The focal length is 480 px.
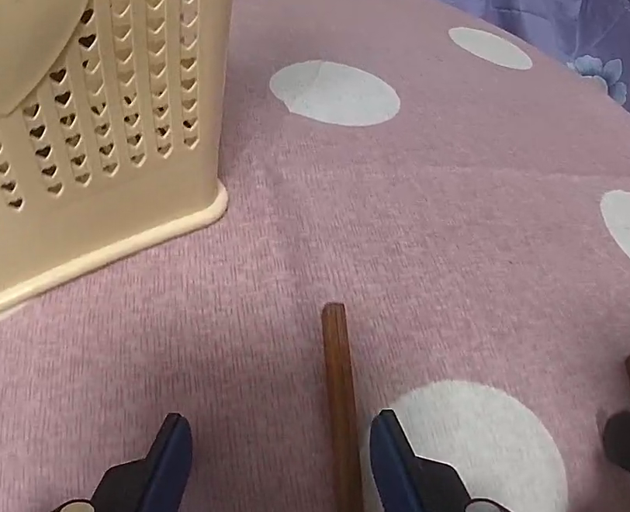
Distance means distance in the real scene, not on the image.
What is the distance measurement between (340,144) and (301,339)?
4.03 inches

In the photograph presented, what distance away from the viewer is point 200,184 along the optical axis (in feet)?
0.514

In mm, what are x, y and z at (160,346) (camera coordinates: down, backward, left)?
(27, -136, 46)

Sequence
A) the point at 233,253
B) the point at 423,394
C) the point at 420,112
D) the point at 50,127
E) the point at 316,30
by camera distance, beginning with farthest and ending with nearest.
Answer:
the point at 316,30, the point at 420,112, the point at 233,253, the point at 423,394, the point at 50,127

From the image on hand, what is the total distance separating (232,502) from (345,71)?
9.06 inches

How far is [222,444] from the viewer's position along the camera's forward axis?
0.119 m

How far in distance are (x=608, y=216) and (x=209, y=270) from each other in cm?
19.9

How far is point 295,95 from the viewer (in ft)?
0.768

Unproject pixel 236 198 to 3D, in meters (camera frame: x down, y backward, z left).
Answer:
(-0.022, -0.180, 0.030)

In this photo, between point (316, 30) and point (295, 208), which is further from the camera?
point (316, 30)

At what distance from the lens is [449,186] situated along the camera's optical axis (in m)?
0.204

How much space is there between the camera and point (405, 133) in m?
0.225

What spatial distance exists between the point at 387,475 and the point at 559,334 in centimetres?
10.0

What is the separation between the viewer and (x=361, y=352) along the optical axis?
144 mm

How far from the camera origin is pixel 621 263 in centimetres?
19.2

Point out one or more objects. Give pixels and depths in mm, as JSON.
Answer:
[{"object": "pink table", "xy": [475, 247], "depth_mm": 181}, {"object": "dark brown wooden stick", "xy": [343, 480], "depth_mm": 114}]

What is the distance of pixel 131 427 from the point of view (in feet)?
0.387

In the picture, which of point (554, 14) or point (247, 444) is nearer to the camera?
point (247, 444)
